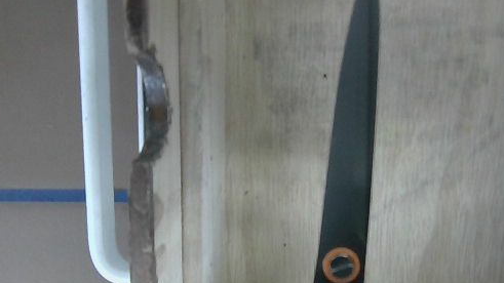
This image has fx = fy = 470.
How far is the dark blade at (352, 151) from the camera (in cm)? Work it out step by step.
Physical size ≈ 1.2 cm
Edges: (330, 150), (371, 152)
Size in pixels = sqrt((371 - 330)^2 + (152 - 150)^2) = 41 px
Distance = focal length * physical size / size in pixels = 470 * 1.2 / 41 = 13.8 cm
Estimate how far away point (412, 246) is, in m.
0.237
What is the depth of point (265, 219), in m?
0.243
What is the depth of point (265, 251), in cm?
24.5
